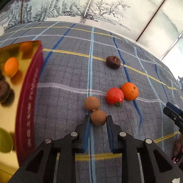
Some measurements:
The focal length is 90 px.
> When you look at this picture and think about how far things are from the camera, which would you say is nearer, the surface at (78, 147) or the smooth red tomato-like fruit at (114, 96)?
the surface at (78, 147)
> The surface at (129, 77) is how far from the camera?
21.3cm
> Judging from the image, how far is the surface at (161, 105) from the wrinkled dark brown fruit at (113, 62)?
19.8cm
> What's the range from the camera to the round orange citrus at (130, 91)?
15.1cm
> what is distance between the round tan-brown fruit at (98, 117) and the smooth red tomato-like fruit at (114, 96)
5.0cm
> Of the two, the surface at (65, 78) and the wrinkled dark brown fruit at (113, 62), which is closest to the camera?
the surface at (65, 78)
